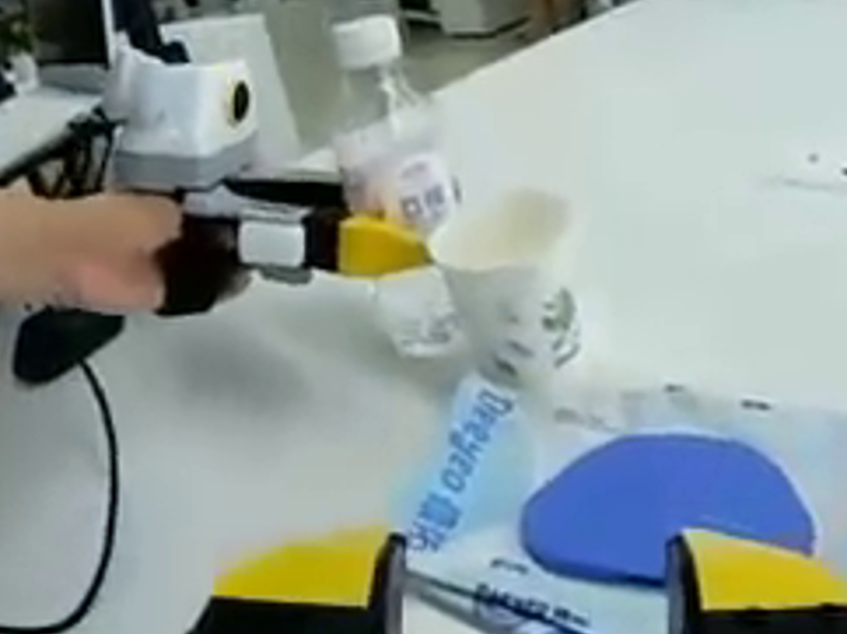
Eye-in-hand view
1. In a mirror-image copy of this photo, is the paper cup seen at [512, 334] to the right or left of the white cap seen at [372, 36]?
Left
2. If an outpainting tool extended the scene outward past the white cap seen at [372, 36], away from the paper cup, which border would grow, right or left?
Left
